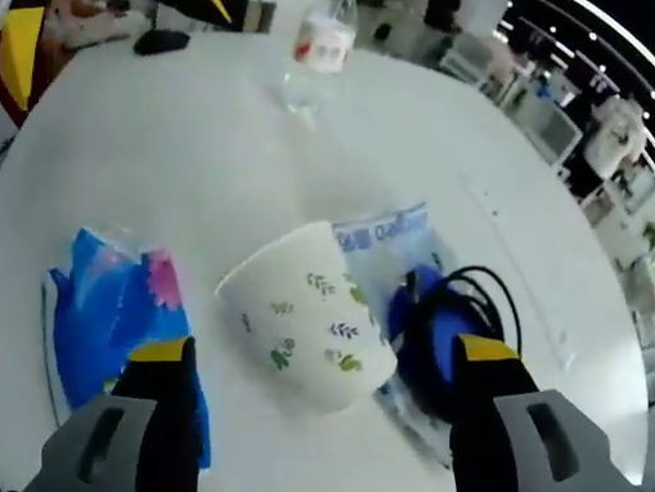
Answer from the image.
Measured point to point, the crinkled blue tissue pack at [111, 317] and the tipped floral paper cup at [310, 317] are 11cm apart.
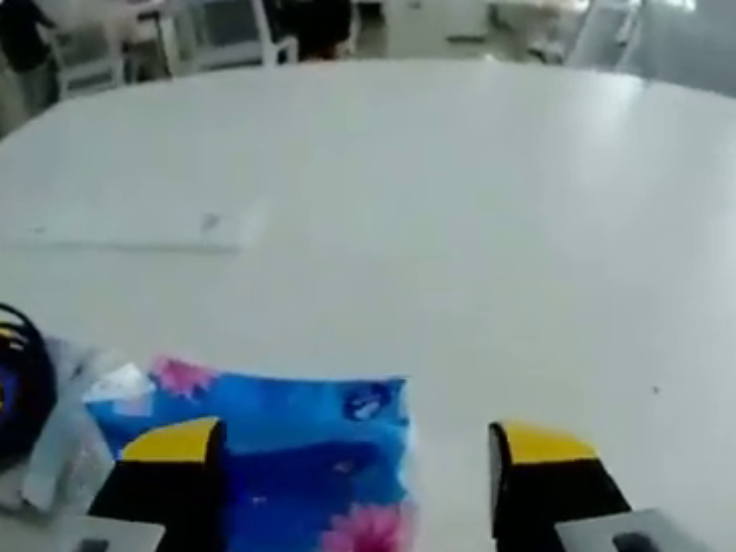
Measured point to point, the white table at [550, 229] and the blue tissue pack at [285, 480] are 26cm apart.
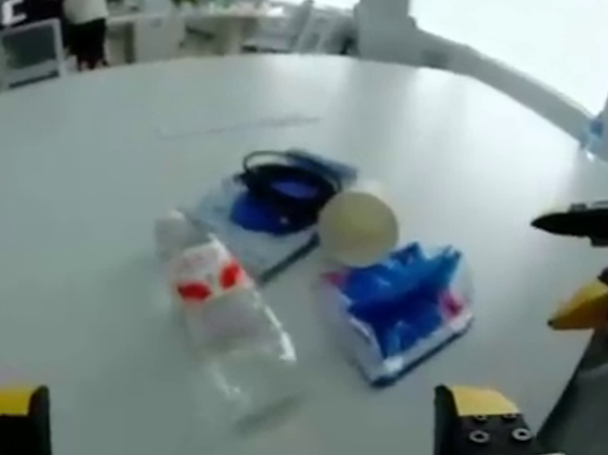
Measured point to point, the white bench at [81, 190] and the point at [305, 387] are 34cm apart.
